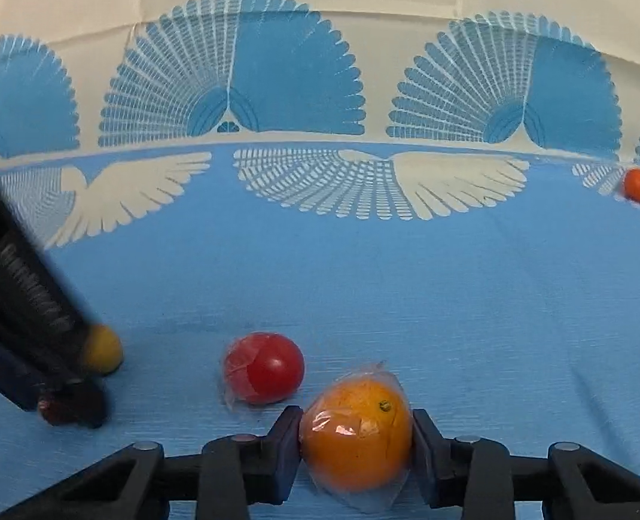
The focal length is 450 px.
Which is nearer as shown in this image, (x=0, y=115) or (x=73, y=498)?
(x=73, y=498)

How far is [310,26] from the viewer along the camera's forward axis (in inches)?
15.80

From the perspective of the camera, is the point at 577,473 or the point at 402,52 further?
the point at 402,52

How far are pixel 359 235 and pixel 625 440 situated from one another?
7.94 inches

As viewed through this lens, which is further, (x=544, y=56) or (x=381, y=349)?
(x=544, y=56)

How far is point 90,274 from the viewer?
0.923 ft

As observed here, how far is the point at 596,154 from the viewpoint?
429 millimetres

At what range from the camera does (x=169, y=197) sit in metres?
0.374

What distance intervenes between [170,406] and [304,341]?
6.9 cm

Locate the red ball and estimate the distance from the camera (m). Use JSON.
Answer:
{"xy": [265, 368], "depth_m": 0.169}

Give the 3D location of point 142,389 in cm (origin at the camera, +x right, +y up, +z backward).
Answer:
(-8.3, -5.7, -18.8)

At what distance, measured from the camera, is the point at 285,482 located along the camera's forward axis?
9.5 centimetres

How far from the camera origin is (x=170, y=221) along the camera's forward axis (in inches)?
13.25

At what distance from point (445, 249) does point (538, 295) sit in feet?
0.219

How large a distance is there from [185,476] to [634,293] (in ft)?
0.839

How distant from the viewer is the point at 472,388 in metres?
0.173

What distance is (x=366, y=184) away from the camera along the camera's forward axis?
1.189 feet

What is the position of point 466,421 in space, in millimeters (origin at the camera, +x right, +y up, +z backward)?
(56, -62, -159)
